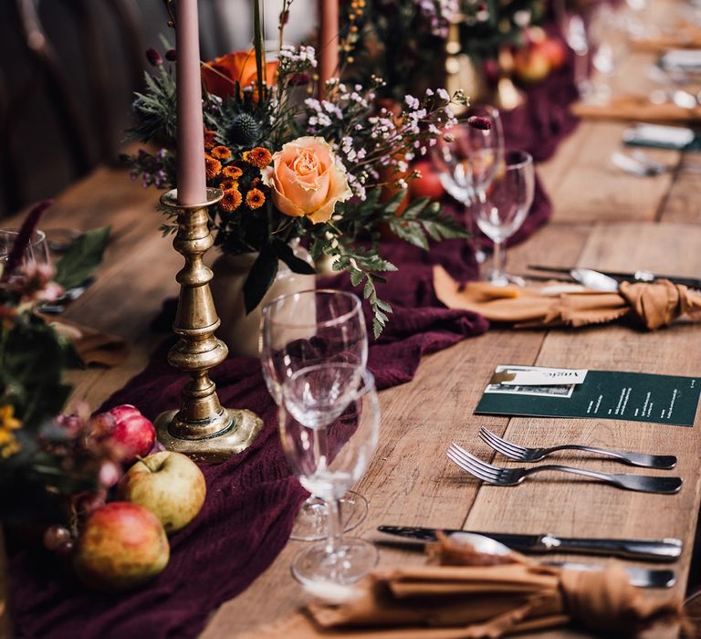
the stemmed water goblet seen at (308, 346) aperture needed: 8 cm.
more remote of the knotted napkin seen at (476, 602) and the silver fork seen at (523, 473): The silver fork.
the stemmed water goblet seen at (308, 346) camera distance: 116 cm.
